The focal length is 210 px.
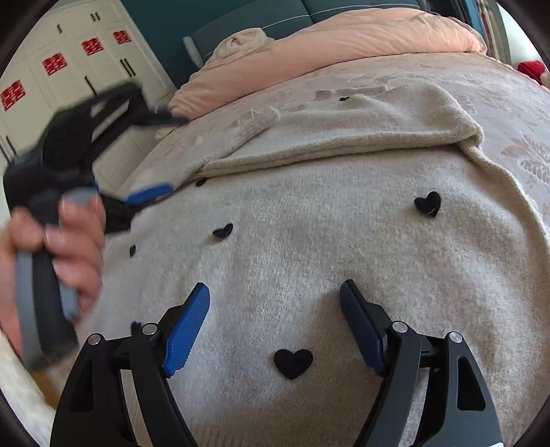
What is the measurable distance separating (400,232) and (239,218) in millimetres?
129

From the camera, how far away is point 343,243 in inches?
5.01

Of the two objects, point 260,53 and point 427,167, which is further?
point 260,53

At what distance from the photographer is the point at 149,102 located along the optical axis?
132.8cm

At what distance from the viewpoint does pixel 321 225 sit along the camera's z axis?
0.145 m

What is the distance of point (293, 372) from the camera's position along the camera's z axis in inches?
3.46

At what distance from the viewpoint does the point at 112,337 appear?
149 mm

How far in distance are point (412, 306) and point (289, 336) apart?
0.218ft

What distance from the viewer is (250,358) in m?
0.100

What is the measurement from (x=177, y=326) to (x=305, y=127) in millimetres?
267

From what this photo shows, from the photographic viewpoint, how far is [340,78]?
16.38 inches

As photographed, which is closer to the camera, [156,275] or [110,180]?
[156,275]

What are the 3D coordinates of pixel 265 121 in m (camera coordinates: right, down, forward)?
(-0.016, -0.175, 0.306)

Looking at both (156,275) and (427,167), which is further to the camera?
(156,275)

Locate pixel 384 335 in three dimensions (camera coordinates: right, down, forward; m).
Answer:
(0.041, 0.039, 0.067)

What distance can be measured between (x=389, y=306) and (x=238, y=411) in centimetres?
9.6

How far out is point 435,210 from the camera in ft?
0.372

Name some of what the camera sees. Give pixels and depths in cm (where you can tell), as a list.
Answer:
- cream knit sweater (309, 248): 13.4 cm
- teal headboard (240, 24)
- pink duvet (343, 37)
- pale patterned bedspread (516, 102)
